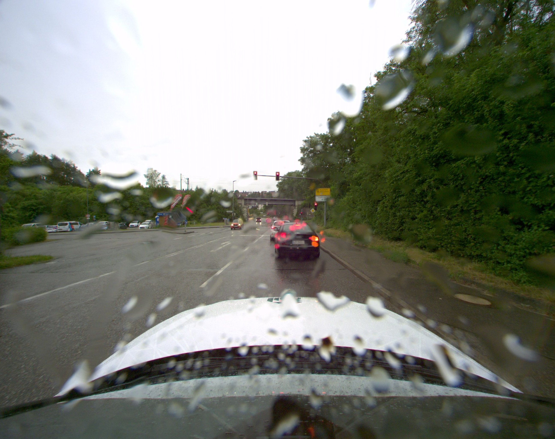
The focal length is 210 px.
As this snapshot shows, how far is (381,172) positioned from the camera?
37.0ft

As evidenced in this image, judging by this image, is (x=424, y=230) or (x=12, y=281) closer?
(x=12, y=281)

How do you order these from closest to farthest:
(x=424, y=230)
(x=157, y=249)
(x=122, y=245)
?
(x=424, y=230)
(x=157, y=249)
(x=122, y=245)

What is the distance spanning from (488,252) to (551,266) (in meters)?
1.31

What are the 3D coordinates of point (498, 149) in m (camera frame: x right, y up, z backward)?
(5.24, 1.64, -5.02)

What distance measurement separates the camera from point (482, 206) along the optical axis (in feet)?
17.5

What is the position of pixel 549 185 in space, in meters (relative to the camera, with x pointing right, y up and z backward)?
(5.33, 0.63, -4.12)

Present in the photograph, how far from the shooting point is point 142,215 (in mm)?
55983

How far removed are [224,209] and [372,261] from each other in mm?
62897

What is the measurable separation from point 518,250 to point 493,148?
2.44m

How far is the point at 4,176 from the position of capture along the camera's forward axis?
7.20 m

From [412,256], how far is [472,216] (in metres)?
2.15

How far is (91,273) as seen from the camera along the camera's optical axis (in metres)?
6.05

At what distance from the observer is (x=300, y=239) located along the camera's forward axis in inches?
297

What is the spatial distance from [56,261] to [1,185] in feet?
10.9

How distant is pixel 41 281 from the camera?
17.8 feet

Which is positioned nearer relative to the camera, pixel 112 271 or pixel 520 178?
pixel 520 178

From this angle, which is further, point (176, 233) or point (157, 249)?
point (176, 233)

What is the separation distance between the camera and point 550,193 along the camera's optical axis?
4097mm

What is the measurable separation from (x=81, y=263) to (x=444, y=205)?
12.8 meters

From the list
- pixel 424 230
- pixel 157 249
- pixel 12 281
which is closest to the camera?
pixel 12 281

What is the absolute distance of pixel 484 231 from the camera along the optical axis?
535 cm

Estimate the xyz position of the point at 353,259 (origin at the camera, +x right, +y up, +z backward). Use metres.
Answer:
(2.46, -1.41, -7.12)
